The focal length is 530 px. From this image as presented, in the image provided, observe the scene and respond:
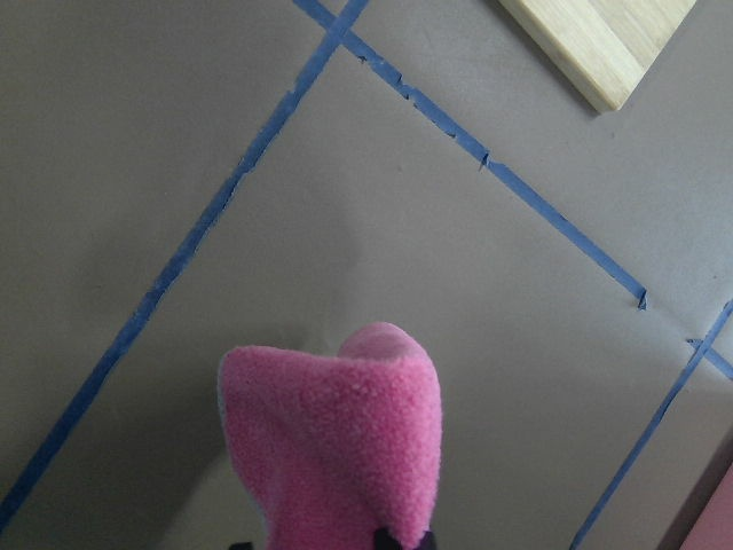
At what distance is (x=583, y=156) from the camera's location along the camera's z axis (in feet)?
1.251

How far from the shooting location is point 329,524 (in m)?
0.192

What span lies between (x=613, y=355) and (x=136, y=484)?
1.169ft

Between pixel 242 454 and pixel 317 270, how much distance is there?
0.428 feet

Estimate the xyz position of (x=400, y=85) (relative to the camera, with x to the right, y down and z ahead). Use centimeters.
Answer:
(2.1, -12.0, 33.2)

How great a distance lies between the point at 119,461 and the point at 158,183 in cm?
16.7

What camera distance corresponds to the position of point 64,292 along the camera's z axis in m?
0.296

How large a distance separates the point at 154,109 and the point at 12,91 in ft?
0.224

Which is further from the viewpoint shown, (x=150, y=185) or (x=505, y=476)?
(x=505, y=476)

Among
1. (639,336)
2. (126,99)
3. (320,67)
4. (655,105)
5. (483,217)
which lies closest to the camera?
(126,99)

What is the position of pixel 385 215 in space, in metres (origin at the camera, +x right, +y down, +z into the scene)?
(0.012, -0.040, 0.344)

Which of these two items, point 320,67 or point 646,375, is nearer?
point 320,67

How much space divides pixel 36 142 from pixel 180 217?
8.1 cm

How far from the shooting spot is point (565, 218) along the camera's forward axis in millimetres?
386

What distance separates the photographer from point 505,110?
356mm

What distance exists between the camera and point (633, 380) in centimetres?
43.5

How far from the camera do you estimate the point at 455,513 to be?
15.87 inches

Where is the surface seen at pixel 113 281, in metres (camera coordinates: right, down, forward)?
(-0.144, 0.002, 0.303)

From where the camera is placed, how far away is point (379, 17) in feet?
1.053

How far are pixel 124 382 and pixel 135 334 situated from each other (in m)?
0.030

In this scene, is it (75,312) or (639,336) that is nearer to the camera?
(75,312)

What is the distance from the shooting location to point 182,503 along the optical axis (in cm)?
33.5

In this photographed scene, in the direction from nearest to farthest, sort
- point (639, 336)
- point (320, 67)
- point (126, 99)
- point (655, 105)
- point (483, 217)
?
point (126, 99), point (320, 67), point (483, 217), point (655, 105), point (639, 336)
